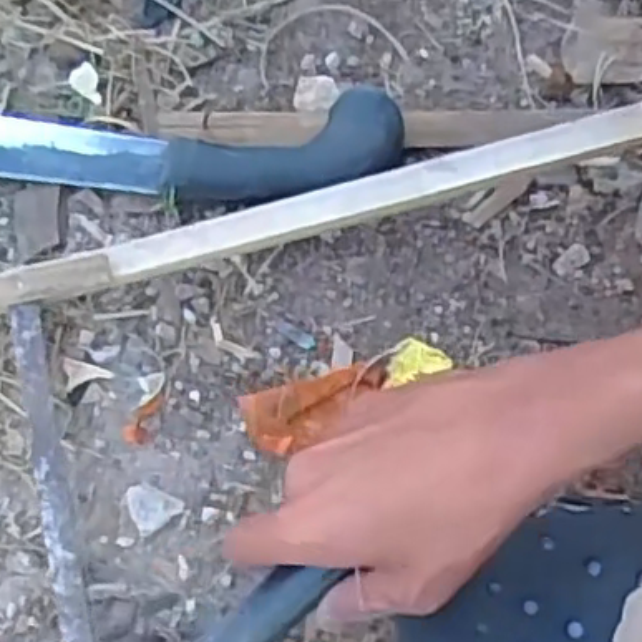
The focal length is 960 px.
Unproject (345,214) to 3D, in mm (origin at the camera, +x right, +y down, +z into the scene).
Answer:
(13, -57, 520)

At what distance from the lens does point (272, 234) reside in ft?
1.687

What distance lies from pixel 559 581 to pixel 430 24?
358 millimetres

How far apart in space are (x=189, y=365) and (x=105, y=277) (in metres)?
0.076

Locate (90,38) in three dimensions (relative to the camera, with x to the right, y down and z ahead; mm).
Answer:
(-142, -174, 587)

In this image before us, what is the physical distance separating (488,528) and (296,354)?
0.206m

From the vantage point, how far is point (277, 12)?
24.44 inches

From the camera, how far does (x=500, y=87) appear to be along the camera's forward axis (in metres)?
0.619

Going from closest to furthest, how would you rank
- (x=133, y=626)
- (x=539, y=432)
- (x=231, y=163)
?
(x=539, y=432) < (x=133, y=626) < (x=231, y=163)

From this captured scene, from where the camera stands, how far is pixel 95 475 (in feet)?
1.718

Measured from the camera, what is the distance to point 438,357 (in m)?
0.548

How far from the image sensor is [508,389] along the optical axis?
1.252ft

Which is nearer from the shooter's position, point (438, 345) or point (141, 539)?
point (141, 539)

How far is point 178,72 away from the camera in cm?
59.7

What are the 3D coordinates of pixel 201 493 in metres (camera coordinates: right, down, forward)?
(-0.066, 0.095, 0.525)

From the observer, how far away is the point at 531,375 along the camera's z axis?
38.5 centimetres

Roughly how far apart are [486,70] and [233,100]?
0.162 metres

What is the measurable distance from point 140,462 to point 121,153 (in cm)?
17.9

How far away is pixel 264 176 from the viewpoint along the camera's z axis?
55.2 cm

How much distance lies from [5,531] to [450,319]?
27.9 cm

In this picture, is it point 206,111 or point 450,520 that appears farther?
point 206,111

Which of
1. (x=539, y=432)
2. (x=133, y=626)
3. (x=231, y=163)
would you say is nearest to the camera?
(x=539, y=432)
